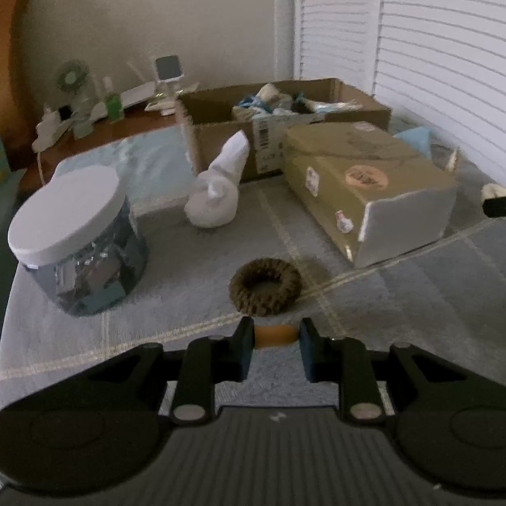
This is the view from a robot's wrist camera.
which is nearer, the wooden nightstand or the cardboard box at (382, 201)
the cardboard box

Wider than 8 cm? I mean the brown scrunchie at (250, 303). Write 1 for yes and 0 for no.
0

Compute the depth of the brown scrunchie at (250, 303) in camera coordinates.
~18.1 cm

